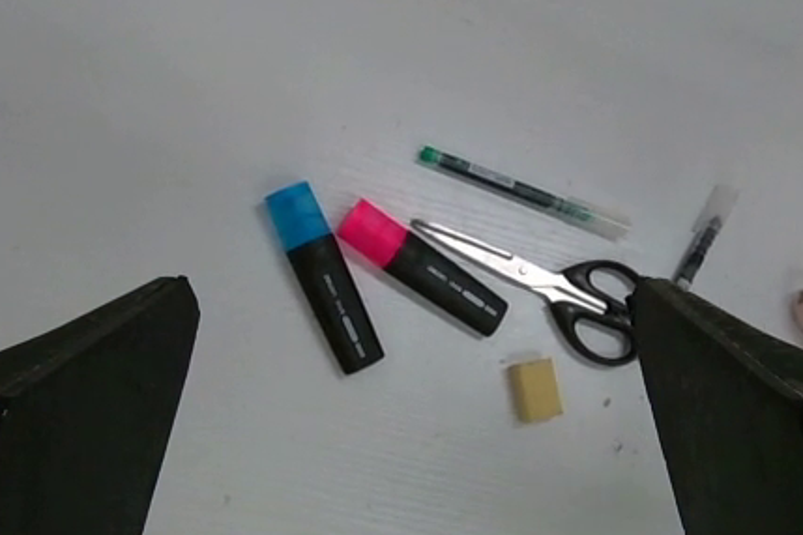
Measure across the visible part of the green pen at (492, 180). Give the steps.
Physical size ≈ 14.3 cm
Edges: (419, 152), (625, 231)
Size in the image = √((625 - 419)² + (231 - 152)²) = 221 px
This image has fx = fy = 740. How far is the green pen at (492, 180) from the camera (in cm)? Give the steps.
Distance = focal length × physical size / size in the image = 740 × 14.3 / 221 = 47.9 cm
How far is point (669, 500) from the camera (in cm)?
42.9
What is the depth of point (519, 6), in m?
0.487
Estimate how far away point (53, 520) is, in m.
0.096
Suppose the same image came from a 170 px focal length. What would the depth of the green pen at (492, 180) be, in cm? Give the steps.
Distance = focal length × physical size / size in the image = 170 × 14.3 / 221 = 11.0 cm
